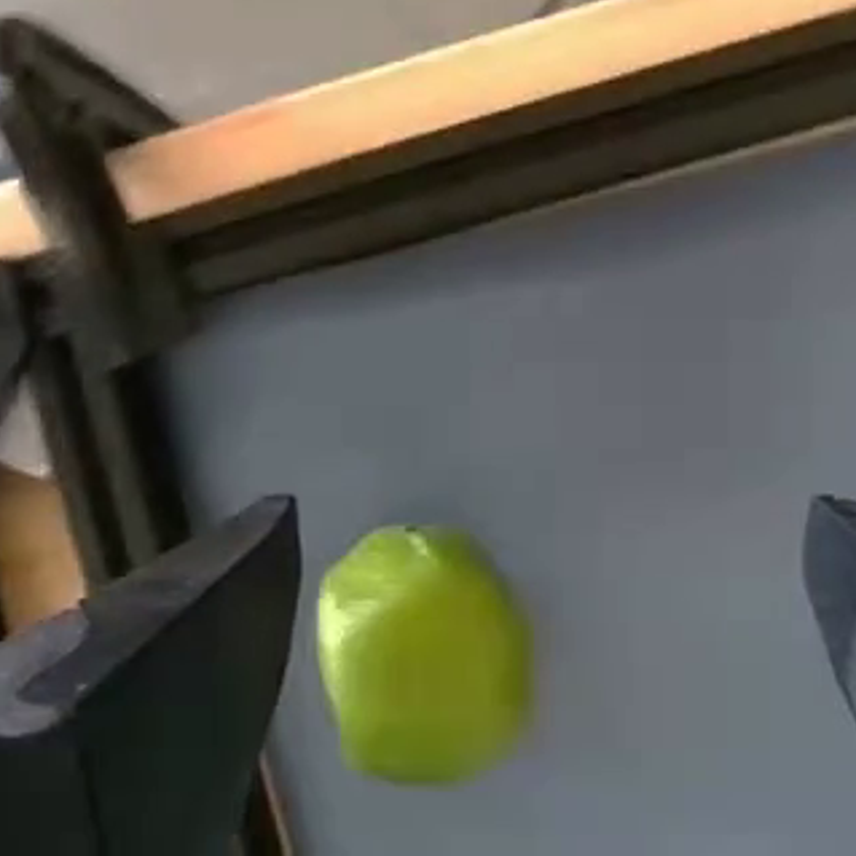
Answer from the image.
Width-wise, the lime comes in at 4.4 cm.
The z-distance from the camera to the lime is 17.3 cm.
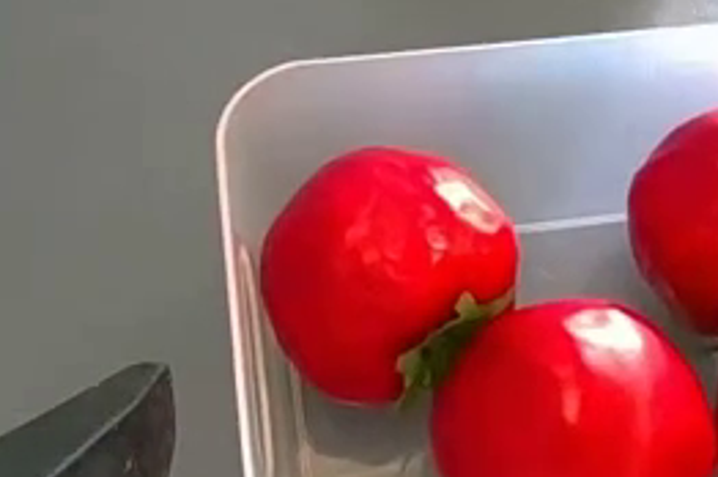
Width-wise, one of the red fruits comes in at 6.6 cm.
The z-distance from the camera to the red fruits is 21.7 cm.
